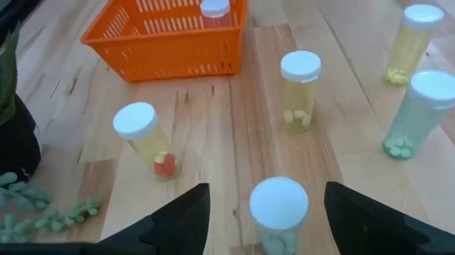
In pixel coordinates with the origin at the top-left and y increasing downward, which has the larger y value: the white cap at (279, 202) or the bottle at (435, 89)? the white cap
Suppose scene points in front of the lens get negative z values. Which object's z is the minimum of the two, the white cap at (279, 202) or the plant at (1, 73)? the plant
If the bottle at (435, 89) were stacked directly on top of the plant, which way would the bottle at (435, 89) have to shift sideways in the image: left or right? left
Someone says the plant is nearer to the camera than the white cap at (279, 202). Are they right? no
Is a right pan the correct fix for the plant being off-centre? no
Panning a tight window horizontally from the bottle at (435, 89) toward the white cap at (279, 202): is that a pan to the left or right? left
